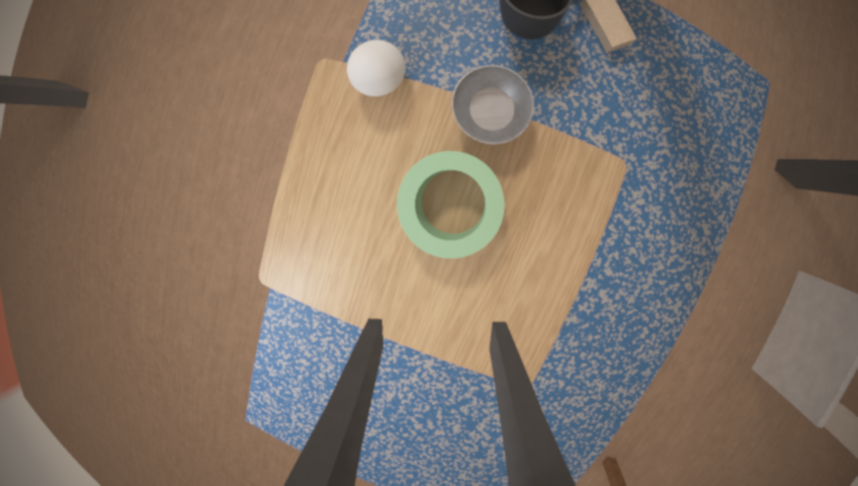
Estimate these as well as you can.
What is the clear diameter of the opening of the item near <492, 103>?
0.09 meters
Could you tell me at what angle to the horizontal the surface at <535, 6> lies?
0 deg
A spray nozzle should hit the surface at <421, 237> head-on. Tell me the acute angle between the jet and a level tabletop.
89 deg
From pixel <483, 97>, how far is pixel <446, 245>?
0.18 meters
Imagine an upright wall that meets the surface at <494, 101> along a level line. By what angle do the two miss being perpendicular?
0 deg
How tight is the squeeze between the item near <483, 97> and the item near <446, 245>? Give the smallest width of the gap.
0.02 meters
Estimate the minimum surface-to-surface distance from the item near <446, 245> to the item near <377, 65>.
0.09 meters
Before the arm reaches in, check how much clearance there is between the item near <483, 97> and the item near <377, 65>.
0.06 meters
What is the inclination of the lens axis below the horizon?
77 deg
